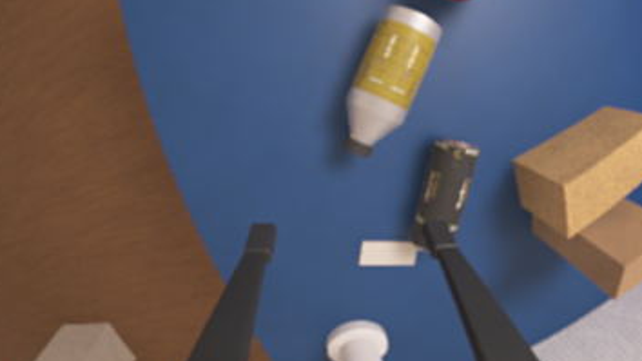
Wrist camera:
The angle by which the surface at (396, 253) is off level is 1 degree.
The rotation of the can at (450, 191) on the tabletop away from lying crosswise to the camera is 81 degrees.
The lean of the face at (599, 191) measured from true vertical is 90 degrees.
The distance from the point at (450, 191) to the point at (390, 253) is 122 mm.
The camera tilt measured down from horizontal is 71 degrees.
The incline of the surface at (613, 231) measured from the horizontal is 90 degrees.
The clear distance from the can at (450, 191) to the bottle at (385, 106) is 47 mm.
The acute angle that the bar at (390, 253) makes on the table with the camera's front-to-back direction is 82 degrees.
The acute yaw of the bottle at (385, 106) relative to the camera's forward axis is 28 degrees.
